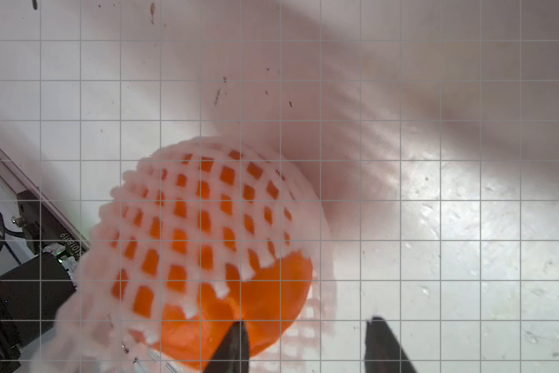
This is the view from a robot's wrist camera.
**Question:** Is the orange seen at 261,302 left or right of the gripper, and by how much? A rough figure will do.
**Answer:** 0.02m to the left.

